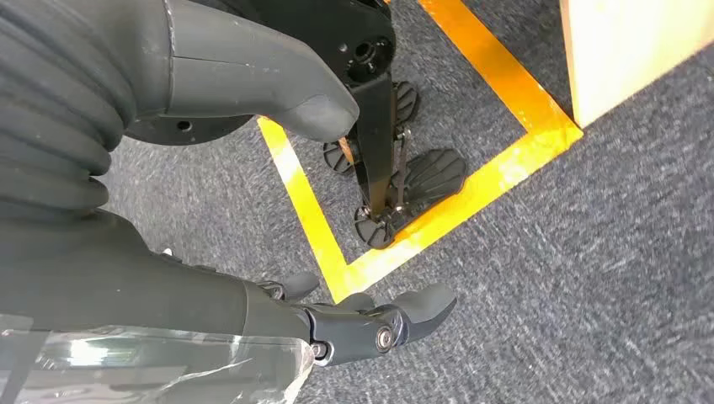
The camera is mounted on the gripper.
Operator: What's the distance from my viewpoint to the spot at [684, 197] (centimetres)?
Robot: Maybe 54.1 centimetres.
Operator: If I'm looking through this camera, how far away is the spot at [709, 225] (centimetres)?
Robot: The spot at [709, 225] sits about 52.0 centimetres away.
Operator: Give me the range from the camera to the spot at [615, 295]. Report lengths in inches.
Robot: Depth: 22.0 inches.
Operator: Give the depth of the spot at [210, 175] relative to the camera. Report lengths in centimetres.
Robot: Roughly 120.2 centimetres.
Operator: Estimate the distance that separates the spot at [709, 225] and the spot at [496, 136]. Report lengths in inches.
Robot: 13.6 inches or so.
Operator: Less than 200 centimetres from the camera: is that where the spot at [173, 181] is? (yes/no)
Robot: Yes.
